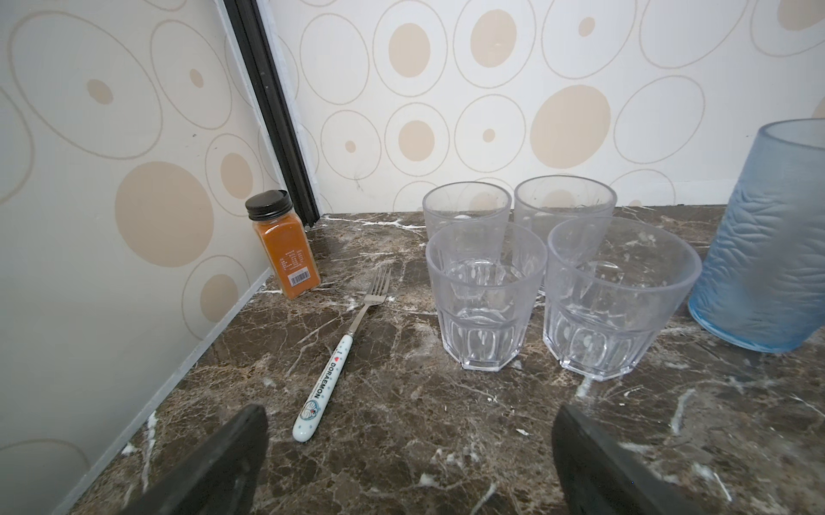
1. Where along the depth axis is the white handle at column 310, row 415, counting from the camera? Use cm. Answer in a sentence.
The distance from the camera to the white handle at column 310, row 415 is 20.6 centimetres.
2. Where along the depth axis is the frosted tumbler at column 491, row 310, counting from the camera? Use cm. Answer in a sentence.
The distance from the camera to the frosted tumbler at column 491, row 310 is 19.4 centimetres.
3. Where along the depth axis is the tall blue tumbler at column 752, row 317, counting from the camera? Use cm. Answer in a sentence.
The distance from the camera to the tall blue tumbler at column 752, row 317 is 21.1 centimetres.
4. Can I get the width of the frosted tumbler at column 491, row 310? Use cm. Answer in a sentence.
Measured across, the frosted tumbler at column 491, row 310 comes to 7.0 centimetres.
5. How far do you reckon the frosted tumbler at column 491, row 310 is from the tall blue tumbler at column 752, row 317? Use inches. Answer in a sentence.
The frosted tumbler at column 491, row 310 and the tall blue tumbler at column 752, row 317 are 7.7 inches apart.
